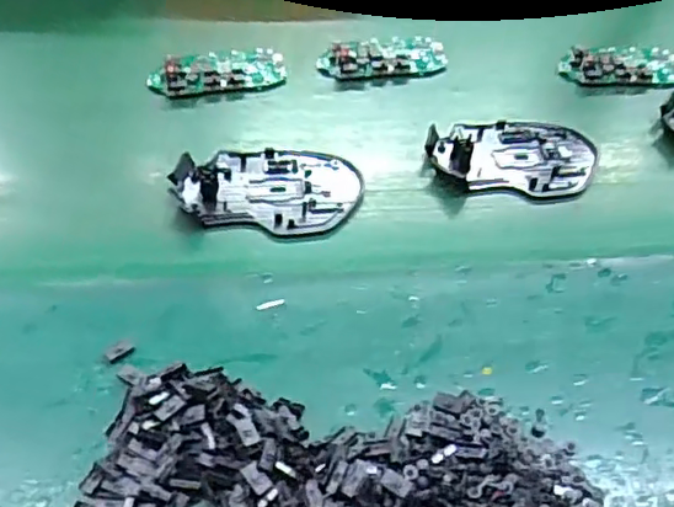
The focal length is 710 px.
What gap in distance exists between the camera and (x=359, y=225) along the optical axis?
1.415ft

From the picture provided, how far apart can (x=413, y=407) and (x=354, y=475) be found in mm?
49

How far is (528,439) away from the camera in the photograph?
33.7 cm

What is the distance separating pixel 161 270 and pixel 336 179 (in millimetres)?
127

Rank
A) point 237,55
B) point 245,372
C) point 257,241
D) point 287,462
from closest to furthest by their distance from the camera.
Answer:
point 287,462
point 245,372
point 257,241
point 237,55

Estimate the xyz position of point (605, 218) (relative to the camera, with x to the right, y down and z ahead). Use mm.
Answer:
(168, -22, 440)

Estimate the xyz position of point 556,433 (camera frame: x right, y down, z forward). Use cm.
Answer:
(10.6, 8.7, 34.1)

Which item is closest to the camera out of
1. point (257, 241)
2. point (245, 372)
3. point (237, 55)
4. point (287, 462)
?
point (287, 462)

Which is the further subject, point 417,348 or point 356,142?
point 356,142

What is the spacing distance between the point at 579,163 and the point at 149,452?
0.329 m

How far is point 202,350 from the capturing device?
1.175ft

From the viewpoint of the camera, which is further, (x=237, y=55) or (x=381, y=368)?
(x=237, y=55)

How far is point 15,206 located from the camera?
429 mm

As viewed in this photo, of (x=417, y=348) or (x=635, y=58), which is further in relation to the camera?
(x=635, y=58)

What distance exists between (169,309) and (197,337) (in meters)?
0.025

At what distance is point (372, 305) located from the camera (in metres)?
0.383

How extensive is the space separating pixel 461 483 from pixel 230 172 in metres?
0.240

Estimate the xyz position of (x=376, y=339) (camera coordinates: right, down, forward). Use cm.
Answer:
(2.1, 4.5, 37.0)

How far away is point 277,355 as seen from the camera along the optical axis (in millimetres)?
359

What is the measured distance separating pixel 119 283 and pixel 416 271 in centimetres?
16.5

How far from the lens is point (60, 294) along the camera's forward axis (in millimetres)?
385

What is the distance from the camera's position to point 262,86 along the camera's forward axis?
518mm

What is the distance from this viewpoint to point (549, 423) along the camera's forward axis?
1.128 ft
